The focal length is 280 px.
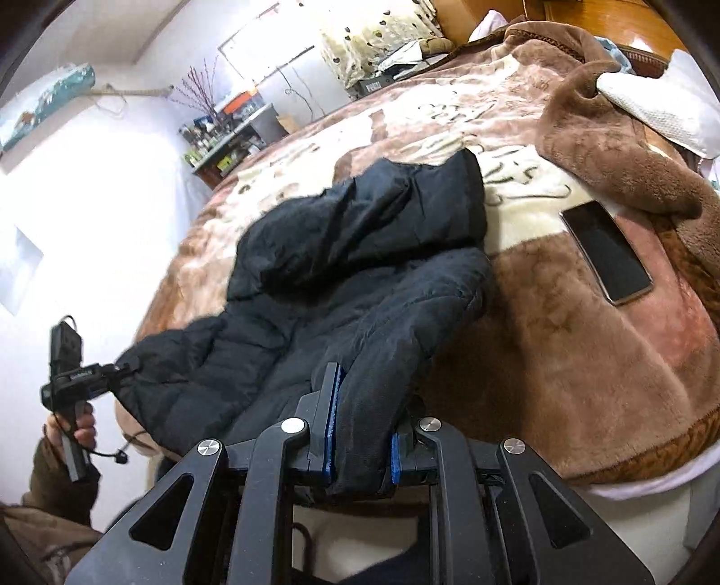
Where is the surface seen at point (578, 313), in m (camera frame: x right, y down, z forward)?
(0.224, 0.010, 0.217)

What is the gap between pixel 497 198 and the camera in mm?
362

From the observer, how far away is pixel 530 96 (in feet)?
1.474

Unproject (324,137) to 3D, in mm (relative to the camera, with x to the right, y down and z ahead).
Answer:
(-135, -664, 959)

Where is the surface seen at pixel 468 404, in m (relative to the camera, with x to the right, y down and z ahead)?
(0.103, 0.095, 0.232)

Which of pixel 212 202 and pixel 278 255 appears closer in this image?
pixel 278 255

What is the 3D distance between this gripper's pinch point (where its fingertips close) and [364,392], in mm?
43

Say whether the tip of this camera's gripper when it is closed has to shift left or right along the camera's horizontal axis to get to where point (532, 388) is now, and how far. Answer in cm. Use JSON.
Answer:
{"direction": "right", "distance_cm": 15.8}

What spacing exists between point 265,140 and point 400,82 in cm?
110.4

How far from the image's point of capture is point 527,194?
0.334m

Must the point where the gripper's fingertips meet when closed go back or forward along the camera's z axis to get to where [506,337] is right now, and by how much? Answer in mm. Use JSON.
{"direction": "forward", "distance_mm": 123}

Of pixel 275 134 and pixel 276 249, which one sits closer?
pixel 276 249

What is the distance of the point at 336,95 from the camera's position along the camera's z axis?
5.487 ft

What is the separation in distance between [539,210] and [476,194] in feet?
0.338

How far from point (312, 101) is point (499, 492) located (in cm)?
236.4

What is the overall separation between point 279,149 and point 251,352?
119.2cm

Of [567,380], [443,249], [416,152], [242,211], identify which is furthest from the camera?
[242,211]

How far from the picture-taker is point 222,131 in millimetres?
1686

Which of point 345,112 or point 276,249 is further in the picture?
point 345,112

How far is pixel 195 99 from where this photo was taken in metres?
1.522

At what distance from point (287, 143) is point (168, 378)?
1255 mm

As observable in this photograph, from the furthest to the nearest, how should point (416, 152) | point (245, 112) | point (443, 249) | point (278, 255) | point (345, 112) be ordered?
point (245, 112) > point (345, 112) > point (416, 152) > point (278, 255) > point (443, 249)

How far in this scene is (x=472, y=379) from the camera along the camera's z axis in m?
0.245

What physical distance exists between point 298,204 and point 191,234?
0.857m

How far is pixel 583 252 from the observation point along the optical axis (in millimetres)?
249

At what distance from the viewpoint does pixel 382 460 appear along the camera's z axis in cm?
7.3

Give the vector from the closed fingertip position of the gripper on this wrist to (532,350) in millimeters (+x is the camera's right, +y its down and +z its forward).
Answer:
(169, 10, 100)
